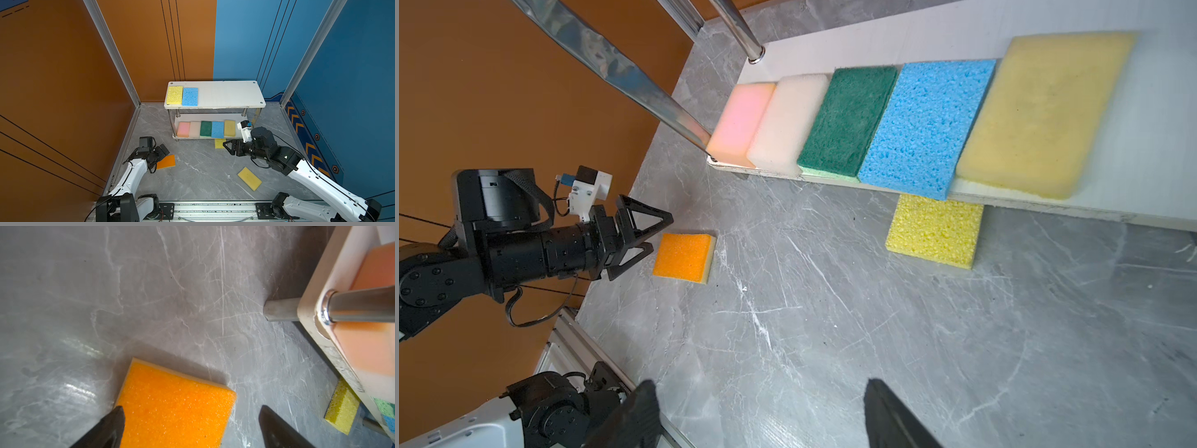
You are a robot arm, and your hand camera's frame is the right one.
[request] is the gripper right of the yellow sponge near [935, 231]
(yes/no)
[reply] No
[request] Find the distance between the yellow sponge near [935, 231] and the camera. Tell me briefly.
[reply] Approximately 0.295 m.
